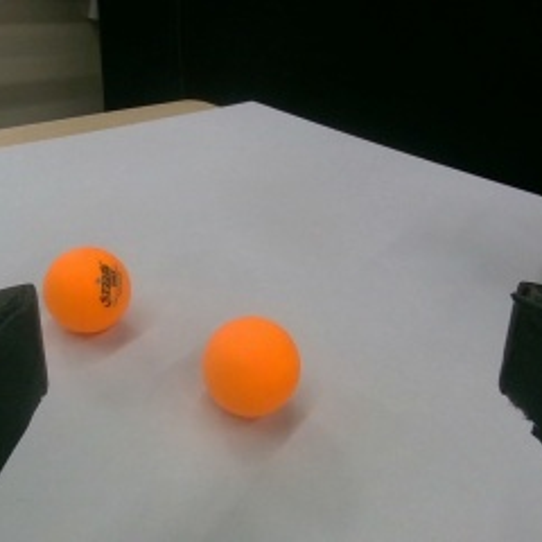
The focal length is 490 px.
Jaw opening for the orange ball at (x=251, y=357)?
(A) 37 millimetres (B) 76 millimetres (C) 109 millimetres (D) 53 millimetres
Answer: (A) 37 millimetres
